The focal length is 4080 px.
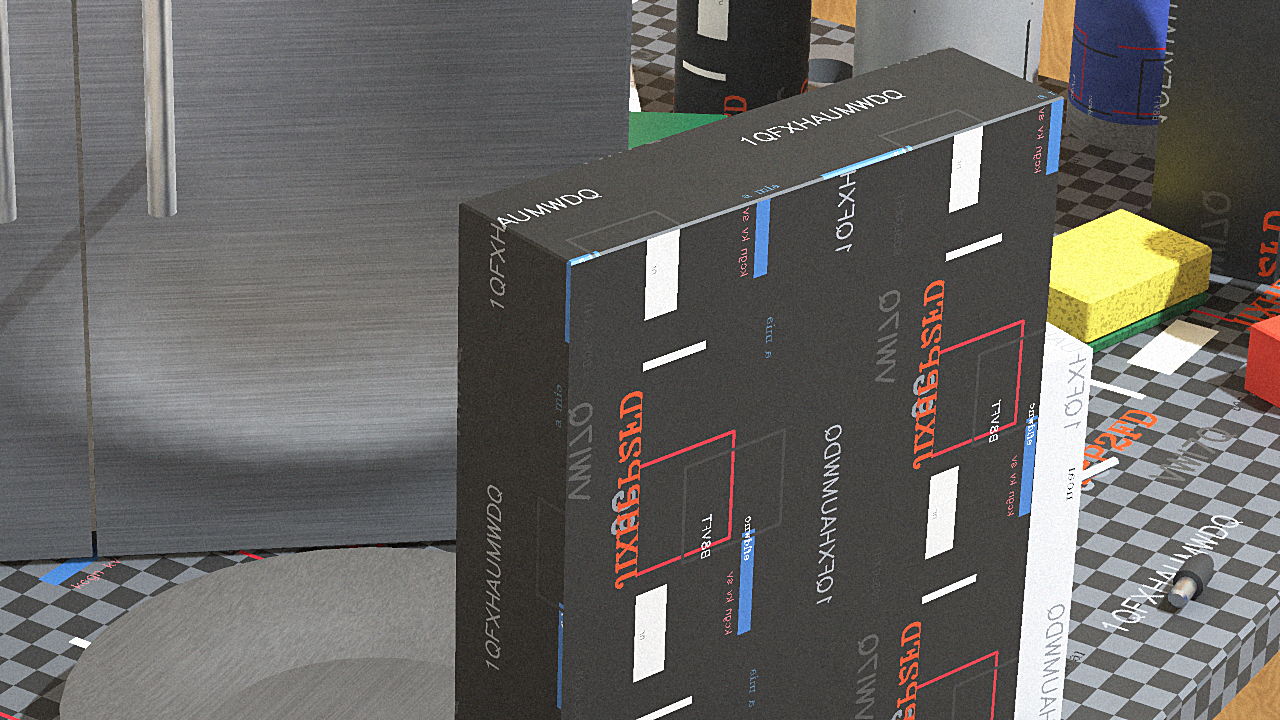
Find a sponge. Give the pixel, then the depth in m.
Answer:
(1123, 278), 1.839 m

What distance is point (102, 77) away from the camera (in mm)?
1549

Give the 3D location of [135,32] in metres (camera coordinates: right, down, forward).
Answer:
(-0.191, -0.124, 1.543)

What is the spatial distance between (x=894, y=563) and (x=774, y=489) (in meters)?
0.076

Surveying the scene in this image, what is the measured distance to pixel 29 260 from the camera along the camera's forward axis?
1.580 m

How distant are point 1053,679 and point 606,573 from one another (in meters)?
0.269

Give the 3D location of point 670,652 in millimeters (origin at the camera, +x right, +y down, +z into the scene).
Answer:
(10, 96, 1336)

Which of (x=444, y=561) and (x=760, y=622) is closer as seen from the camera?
(x=760, y=622)

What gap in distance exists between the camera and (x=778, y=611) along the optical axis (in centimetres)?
136.5

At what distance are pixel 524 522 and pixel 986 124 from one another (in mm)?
204

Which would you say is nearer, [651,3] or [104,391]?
[104,391]

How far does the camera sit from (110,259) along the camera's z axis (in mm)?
1584

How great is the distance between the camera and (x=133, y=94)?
1554mm

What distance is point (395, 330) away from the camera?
161.6 cm

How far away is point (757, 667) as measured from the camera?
1.369 m

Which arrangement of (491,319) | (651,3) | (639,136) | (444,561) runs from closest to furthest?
(491,319) < (444,561) < (639,136) < (651,3)

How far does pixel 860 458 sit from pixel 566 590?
0.127m

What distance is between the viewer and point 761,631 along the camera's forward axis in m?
1.363
